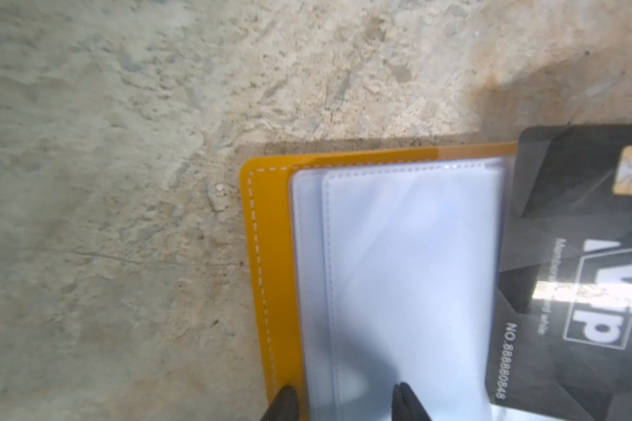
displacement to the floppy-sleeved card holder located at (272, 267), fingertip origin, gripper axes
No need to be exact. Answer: To touch the floppy-sleeved card holder located at (272, 267), the robot must shift its gripper 2 cm left, 4 cm up and 1 cm forward.
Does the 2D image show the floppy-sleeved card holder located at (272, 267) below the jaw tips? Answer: No.
